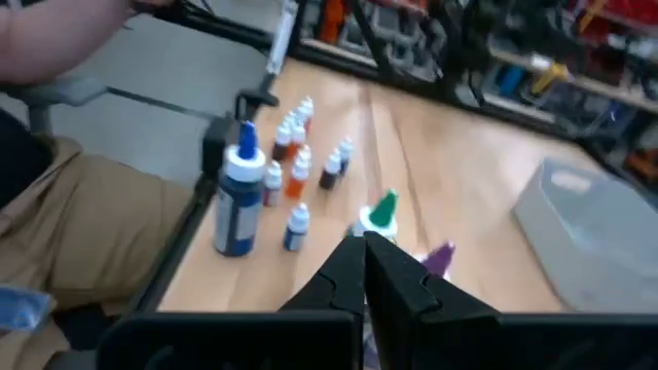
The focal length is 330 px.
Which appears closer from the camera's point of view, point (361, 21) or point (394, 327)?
point (394, 327)

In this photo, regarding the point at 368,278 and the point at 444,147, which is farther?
the point at 444,147

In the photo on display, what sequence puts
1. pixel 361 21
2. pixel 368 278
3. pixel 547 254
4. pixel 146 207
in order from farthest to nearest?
1. pixel 361 21
2. pixel 146 207
3. pixel 547 254
4. pixel 368 278

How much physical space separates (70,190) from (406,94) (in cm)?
65.8

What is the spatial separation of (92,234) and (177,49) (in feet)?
7.855

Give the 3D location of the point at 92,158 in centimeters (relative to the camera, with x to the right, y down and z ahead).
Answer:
(-43.3, -5.2, 59.8)

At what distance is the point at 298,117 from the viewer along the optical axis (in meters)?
0.440

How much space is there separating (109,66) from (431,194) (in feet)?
7.551

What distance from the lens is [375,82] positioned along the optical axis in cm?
72.9

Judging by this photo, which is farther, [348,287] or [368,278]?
[368,278]

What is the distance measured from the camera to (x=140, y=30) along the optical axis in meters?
2.584

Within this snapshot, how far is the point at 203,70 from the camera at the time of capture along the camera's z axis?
2.319m

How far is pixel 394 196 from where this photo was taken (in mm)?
208

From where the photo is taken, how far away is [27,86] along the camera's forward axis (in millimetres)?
577

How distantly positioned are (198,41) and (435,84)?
2.573m

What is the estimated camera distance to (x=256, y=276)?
0.903 ft

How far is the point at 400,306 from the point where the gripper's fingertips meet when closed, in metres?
0.042

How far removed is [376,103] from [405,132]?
10.4 centimetres

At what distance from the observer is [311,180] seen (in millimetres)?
399

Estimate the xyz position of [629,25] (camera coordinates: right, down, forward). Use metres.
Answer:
(3.091, -1.682, 3.419)

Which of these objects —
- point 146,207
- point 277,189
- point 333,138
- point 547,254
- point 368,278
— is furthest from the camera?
point 146,207

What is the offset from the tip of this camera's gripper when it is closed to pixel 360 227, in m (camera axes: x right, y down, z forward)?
(0.009, 0.008, 0.110)

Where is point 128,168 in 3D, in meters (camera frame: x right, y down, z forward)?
(-0.381, -0.037, 0.621)

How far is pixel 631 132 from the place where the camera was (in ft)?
11.069

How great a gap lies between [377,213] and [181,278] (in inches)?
6.32

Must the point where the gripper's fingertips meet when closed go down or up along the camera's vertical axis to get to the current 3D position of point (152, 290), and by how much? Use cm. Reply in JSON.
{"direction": "down", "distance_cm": 5.6}

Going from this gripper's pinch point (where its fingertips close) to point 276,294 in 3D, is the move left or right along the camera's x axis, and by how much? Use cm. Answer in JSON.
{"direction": "left", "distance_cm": 5.5}
